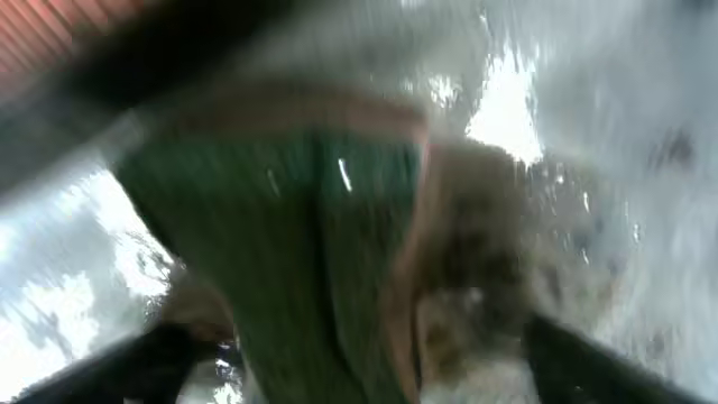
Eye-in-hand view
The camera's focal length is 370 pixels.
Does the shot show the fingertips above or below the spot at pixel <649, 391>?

Above.

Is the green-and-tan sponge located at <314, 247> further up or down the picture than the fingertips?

Up.

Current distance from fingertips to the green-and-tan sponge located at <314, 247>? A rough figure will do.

3 centimetres.

